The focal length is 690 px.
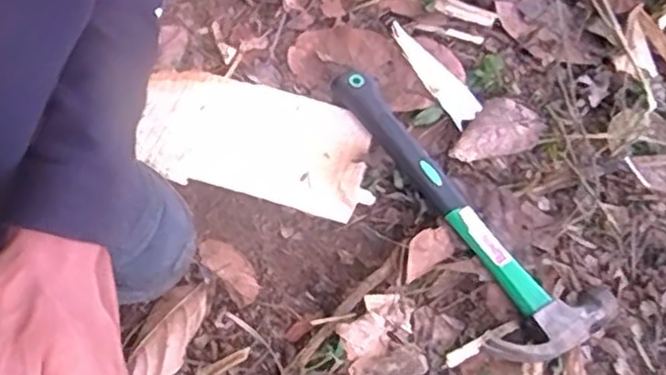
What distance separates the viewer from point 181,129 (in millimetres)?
552

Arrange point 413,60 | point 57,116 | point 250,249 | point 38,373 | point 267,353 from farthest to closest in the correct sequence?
point 413,60, point 250,249, point 267,353, point 57,116, point 38,373

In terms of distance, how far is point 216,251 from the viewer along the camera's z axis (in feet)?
1.659

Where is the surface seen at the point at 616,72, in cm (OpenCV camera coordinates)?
(23.1, -9.4, 59.1)

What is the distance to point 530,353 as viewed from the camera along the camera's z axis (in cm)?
47.1

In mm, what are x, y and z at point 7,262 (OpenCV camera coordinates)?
(-132, 30, 271)

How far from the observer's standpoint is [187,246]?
1.539 ft

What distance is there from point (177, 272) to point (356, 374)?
14.0 centimetres

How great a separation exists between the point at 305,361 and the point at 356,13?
1.044 ft

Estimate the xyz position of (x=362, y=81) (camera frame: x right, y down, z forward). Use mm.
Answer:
(23, -83, 553)

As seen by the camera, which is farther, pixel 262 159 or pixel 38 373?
pixel 262 159

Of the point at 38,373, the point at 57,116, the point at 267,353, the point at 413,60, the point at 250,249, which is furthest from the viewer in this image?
the point at 413,60

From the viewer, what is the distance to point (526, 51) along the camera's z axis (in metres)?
0.614

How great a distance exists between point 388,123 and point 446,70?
0.271 ft

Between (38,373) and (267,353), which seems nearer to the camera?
(38,373)

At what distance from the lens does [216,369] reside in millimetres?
460

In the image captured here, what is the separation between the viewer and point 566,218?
0.535 m

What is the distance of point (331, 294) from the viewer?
0.502m

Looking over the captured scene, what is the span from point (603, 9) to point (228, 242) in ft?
1.208

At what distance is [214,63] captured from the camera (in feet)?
1.910

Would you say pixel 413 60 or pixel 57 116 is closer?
pixel 57 116

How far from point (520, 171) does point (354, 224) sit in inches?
5.47

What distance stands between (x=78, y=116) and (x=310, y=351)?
0.245 m
